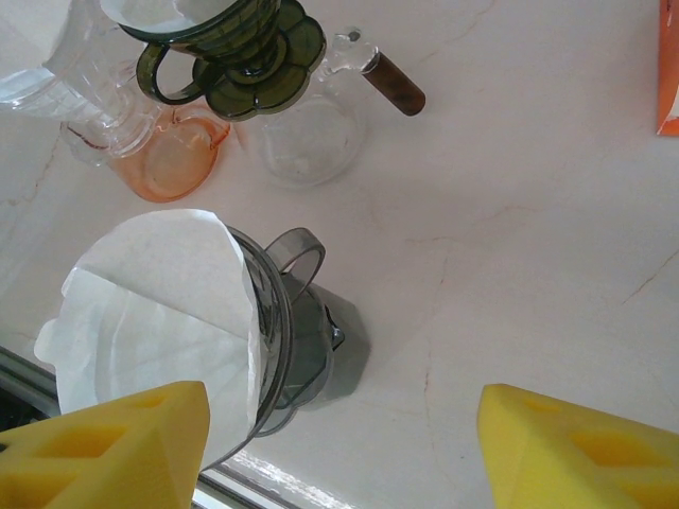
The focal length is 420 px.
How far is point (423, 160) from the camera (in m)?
0.354
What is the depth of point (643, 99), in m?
0.319
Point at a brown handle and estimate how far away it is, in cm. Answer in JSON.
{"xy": [385, 76], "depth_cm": 30.0}
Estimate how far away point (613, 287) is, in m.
0.288
